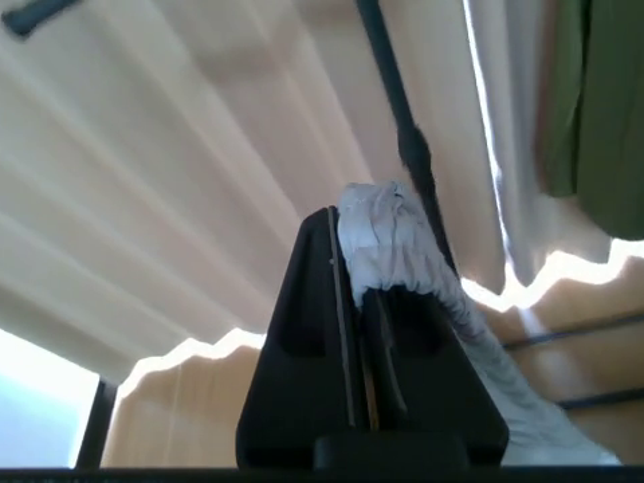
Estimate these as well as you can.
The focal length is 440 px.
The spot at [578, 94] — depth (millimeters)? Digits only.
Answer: 664
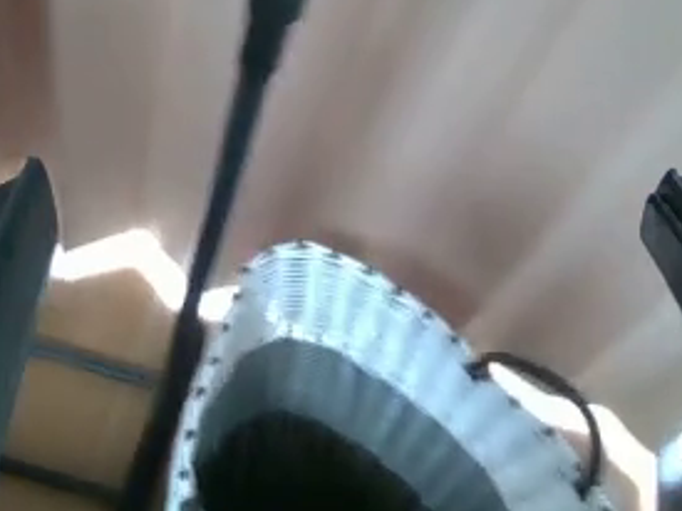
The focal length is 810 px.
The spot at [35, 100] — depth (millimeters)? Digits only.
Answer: 954
